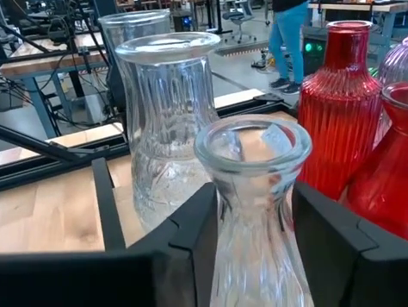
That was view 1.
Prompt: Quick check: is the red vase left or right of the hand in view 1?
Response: Right.

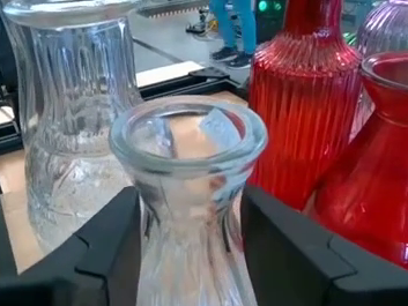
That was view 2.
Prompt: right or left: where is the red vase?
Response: Right.

